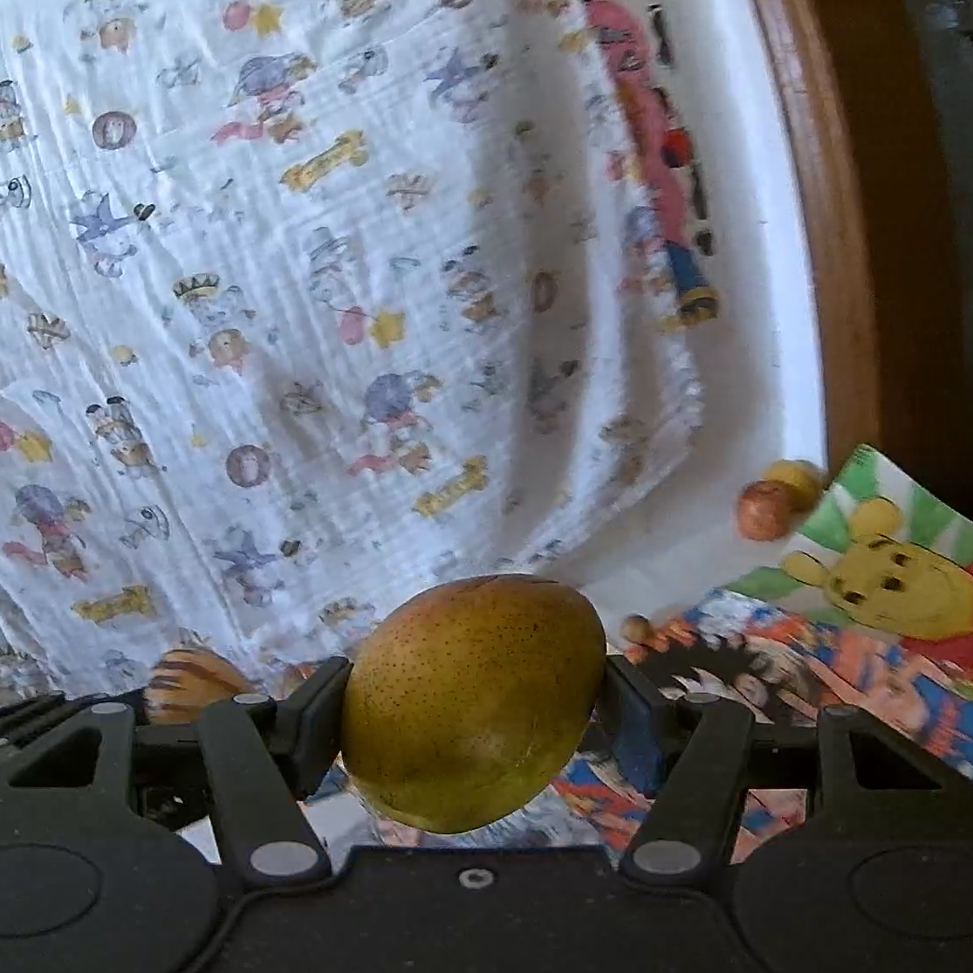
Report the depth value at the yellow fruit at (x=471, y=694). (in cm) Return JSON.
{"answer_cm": 10.7}
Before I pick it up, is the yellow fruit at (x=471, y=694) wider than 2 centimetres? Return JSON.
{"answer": true}
